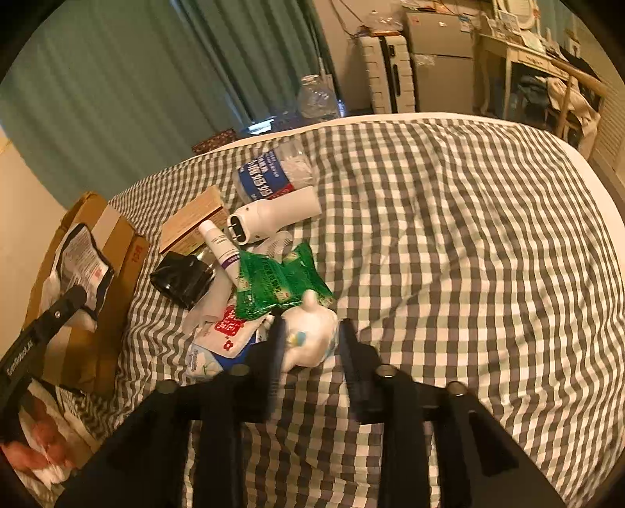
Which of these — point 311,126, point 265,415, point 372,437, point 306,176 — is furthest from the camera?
point 311,126

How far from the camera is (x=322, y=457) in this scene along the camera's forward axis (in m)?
0.14

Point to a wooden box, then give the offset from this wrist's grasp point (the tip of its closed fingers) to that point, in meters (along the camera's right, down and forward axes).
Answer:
(193,225), offset (-0.144, -0.081, 0.135)

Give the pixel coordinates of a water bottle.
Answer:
[274,172]

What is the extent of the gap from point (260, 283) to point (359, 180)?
153 millimetres

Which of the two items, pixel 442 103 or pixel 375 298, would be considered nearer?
pixel 375 298

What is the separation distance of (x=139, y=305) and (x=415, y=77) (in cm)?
161.1

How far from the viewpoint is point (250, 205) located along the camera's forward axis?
246mm

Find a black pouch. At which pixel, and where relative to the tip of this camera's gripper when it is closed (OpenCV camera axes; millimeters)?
(182,278), offset (-139, -20, 101)

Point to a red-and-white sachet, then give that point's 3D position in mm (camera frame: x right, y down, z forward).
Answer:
(229, 332), at (-70, 59, 189)

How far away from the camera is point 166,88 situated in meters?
1.03

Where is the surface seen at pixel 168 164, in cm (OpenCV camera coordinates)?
(-81.9, -55.8, 111.4)

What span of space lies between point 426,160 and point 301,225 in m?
0.16

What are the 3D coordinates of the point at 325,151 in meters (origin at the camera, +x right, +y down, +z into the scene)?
(0.017, -0.141, 0.283)

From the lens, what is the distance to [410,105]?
1181 mm

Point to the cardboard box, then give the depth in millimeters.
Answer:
(121,249), 278 millimeters

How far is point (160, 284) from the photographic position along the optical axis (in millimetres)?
220

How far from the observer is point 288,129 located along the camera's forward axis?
140.0 centimetres

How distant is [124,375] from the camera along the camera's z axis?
0.768 ft

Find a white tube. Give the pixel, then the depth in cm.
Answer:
[221, 242], 23.2 cm

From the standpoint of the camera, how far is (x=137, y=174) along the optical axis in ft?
3.02

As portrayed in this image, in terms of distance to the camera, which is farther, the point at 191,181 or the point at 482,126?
the point at 191,181

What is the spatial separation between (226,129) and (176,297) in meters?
1.78
